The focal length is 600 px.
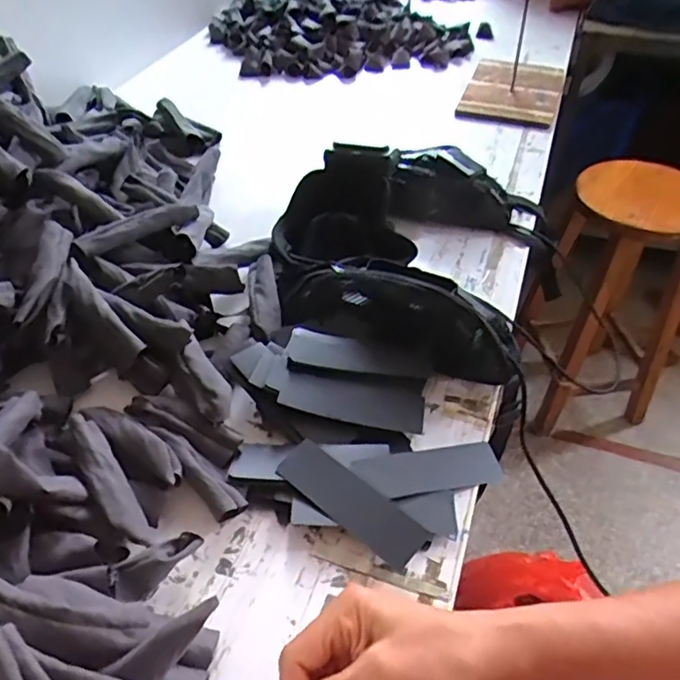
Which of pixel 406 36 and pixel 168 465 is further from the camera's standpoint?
pixel 406 36

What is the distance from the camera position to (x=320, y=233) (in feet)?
2.759

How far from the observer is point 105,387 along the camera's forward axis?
0.674 metres

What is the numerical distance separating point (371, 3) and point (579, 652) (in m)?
1.440

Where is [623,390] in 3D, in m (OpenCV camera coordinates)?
(0.717, 0.128, 1.528)

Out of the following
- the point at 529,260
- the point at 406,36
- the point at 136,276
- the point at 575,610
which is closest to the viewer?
the point at 575,610

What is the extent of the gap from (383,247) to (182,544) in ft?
1.570

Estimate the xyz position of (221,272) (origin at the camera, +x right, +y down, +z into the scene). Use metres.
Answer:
(-0.139, -0.079, 0.707)

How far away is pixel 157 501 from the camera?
1.797ft

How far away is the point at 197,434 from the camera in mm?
588

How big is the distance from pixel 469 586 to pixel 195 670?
723 millimetres

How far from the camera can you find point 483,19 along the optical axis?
1421 millimetres

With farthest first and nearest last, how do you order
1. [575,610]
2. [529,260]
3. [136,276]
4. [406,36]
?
[406,36], [529,260], [136,276], [575,610]

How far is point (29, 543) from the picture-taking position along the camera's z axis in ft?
1.660

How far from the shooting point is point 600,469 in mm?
1504

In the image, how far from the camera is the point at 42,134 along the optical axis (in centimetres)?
73.9

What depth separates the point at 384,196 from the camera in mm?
874

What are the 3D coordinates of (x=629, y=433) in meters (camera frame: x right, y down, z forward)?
(0.746, 0.242, 1.558)

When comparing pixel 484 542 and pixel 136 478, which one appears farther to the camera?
pixel 484 542

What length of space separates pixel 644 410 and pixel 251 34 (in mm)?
1350

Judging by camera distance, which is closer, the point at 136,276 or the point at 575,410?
the point at 136,276

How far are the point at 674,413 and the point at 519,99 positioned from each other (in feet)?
2.990

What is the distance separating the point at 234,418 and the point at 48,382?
20.2 cm
